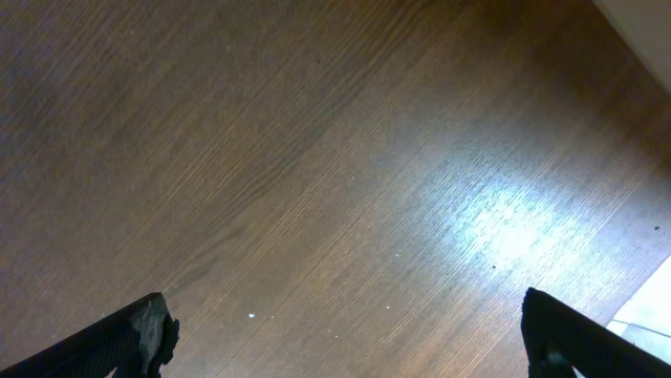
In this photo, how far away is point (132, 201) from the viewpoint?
29.4 centimetres

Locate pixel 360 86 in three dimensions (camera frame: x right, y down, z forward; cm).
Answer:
(2.5, -9.0, 30.3)

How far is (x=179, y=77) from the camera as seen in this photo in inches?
11.18

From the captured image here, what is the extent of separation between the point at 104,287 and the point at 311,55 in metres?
0.277

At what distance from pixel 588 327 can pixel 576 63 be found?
0.345 m

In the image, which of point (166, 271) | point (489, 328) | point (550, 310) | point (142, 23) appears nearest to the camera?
point (550, 310)

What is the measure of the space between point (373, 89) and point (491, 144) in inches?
4.96

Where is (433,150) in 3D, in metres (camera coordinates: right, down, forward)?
(0.095, -0.035, 0.320)

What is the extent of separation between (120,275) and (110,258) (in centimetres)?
1.7

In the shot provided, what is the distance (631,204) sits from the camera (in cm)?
35.4

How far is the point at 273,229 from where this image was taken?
12.34 inches

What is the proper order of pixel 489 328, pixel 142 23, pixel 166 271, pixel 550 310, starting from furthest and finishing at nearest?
pixel 489 328 → pixel 166 271 → pixel 142 23 → pixel 550 310

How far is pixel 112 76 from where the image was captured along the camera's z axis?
278mm

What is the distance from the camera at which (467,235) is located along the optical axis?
1.107 feet

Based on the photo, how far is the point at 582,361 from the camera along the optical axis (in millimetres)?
70

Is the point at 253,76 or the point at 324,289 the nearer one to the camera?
the point at 253,76

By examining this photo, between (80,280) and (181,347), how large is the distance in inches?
4.26

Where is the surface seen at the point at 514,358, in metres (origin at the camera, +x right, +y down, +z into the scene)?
(0.198, 0.186, 0.367)

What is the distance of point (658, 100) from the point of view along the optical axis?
340mm

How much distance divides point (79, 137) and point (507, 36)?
0.387 meters

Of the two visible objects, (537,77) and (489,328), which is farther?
(489,328)

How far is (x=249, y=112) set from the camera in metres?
0.295

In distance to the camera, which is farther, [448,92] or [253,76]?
[448,92]
